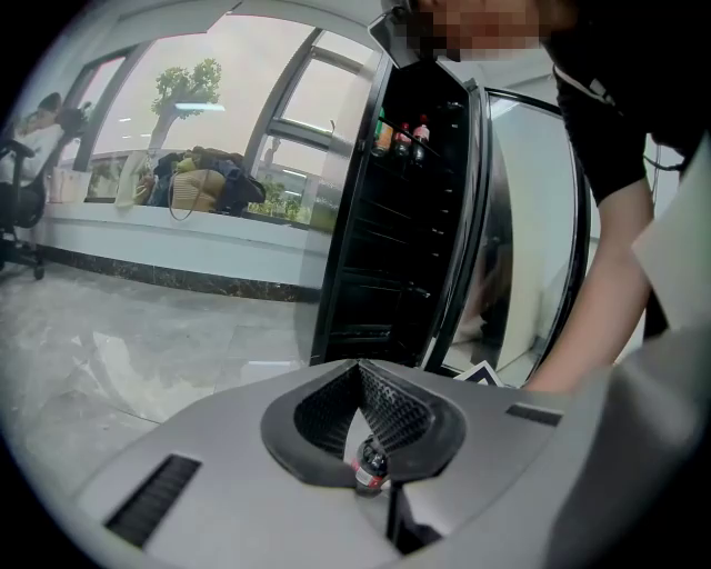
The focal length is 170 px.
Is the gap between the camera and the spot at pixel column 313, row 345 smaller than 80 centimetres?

Yes

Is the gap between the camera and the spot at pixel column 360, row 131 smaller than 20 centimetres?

No

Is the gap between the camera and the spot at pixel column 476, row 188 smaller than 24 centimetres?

No

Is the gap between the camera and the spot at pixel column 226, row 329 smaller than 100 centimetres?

Yes

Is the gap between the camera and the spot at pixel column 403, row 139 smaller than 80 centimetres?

Yes

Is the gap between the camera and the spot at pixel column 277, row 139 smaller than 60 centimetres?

No

